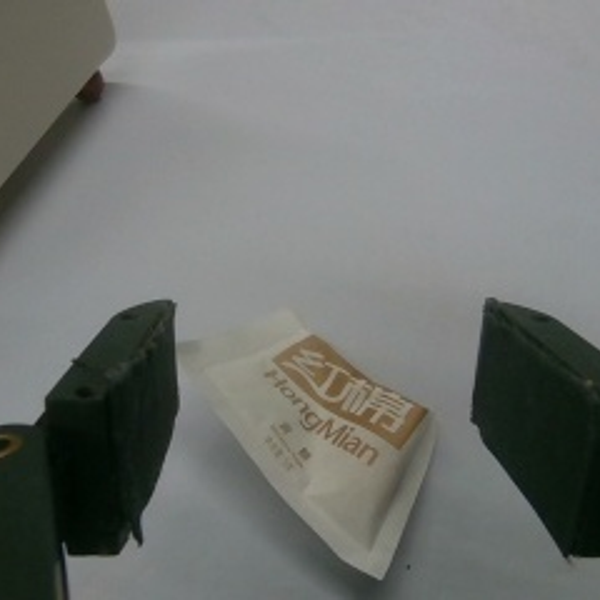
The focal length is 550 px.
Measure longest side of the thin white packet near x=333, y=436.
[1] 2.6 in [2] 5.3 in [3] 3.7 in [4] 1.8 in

1

